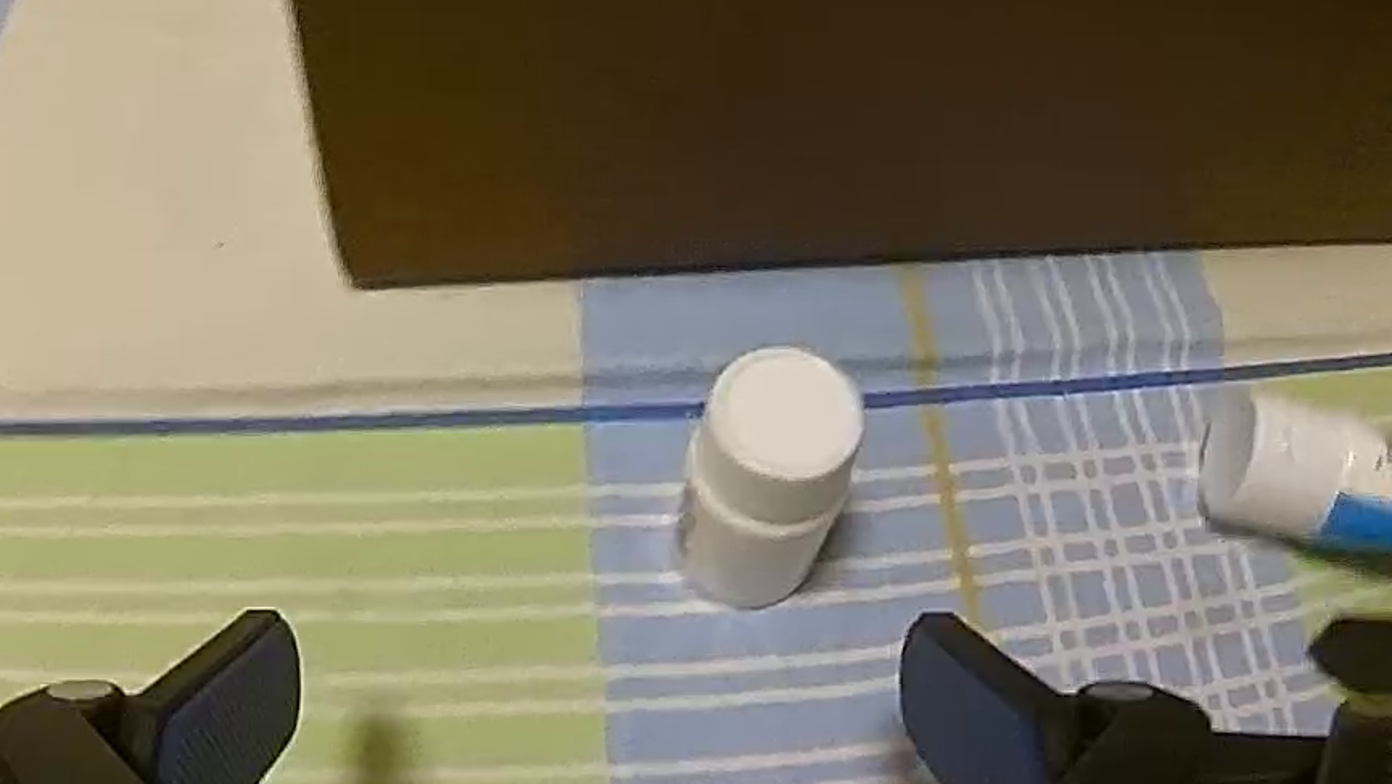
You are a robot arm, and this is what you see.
I'm about to grab the small white bottle. How wide is it? A rough figure will do.
Measured across, the small white bottle comes to 1 inch.

When you look at this photo, can you tell me which of the two, the brown box or the checked cloth, is positioned farther away from the camera that took it?
Of the brown box and the checked cloth, the more remote from the camera is the checked cloth.

